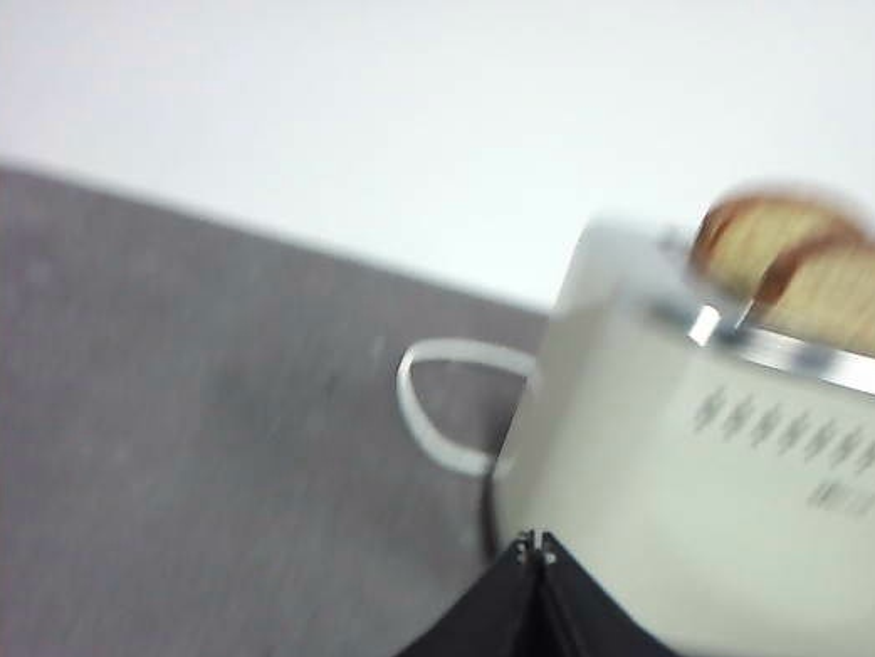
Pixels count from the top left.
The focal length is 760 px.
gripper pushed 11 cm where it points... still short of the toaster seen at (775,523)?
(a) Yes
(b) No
a
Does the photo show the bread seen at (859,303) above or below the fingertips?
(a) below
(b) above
b
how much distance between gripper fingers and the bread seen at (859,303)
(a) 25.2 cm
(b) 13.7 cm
a
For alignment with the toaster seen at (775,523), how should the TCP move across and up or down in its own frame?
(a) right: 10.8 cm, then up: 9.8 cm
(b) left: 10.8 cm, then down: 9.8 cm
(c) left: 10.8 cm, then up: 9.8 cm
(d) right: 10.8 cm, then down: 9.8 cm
d
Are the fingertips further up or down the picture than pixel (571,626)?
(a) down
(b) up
b
